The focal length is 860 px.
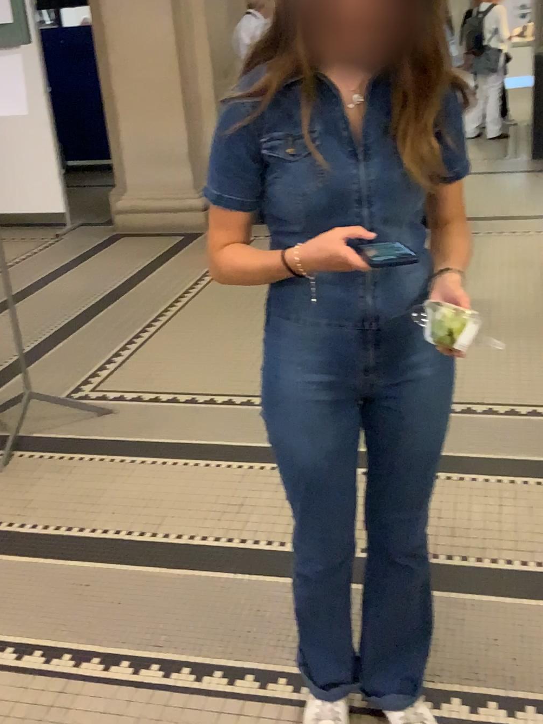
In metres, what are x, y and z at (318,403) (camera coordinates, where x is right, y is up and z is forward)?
(0.08, -0.07, 1.52)

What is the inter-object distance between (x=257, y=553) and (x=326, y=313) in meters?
1.21

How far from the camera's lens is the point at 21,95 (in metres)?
2.95

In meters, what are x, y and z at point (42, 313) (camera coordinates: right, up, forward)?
(-1.21, 0.25, 4.61)

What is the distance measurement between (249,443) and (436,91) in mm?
1993

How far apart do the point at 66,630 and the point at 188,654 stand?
355 millimetres

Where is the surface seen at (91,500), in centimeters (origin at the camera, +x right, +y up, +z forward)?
(-59, -45, 288)

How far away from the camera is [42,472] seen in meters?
3.08

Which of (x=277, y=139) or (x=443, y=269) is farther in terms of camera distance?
(x=443, y=269)

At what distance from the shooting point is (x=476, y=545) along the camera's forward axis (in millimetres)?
2457

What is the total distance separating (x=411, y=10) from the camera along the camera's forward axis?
1.28m

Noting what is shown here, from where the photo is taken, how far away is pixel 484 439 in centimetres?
302

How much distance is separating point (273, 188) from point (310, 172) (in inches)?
3.1

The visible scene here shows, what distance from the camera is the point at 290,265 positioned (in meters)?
1.41

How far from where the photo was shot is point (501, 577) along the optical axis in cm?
232

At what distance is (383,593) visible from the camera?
1.82 m

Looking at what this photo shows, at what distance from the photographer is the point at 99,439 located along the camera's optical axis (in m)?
3.28

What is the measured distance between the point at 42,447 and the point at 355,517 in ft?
5.84

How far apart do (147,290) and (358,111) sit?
11.9ft
